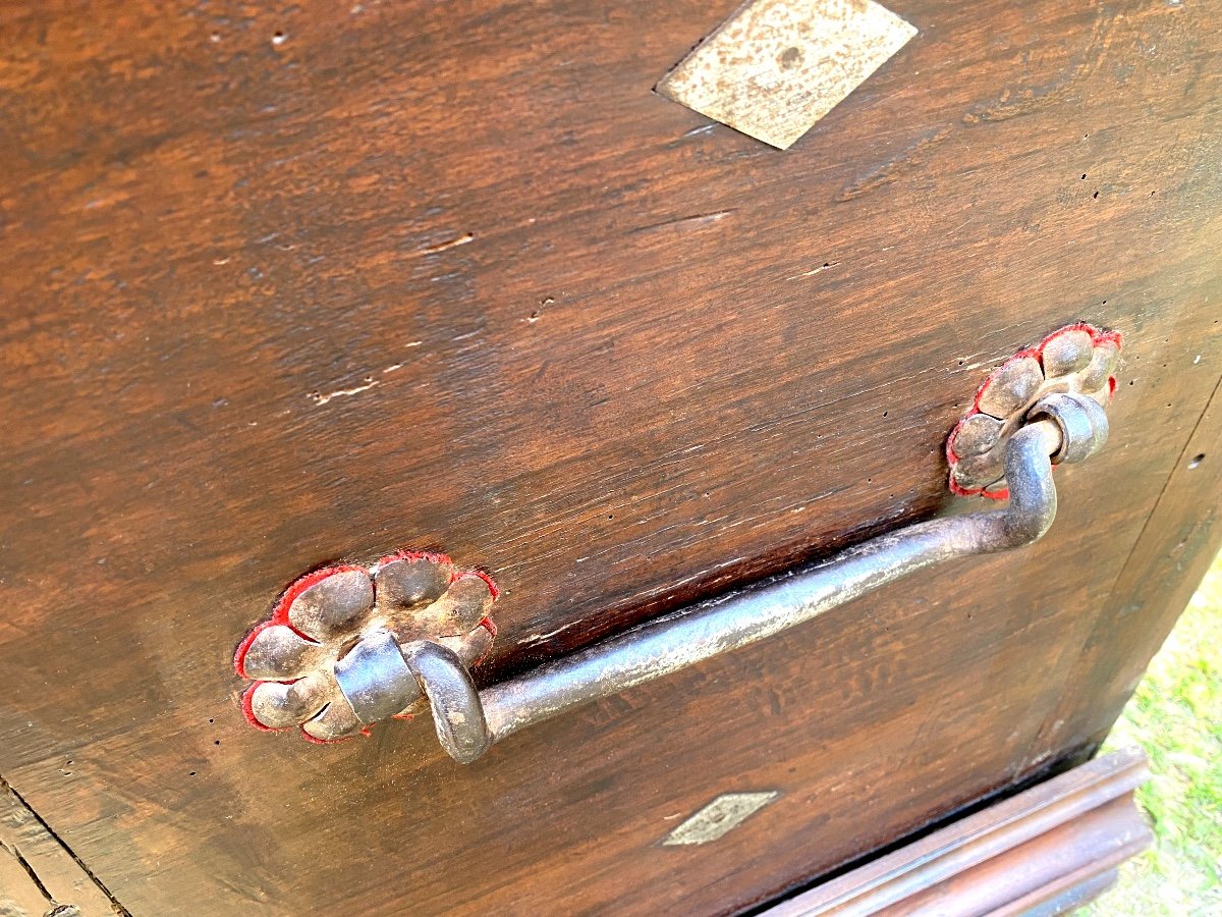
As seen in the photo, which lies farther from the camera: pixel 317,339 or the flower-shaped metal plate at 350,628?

flower-shaped metal plate at 350,628

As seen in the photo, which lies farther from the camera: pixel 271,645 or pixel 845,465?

pixel 845,465

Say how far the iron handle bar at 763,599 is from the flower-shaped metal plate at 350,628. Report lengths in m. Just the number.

0.099

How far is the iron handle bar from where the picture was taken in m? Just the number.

0.352

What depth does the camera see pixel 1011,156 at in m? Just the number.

0.310

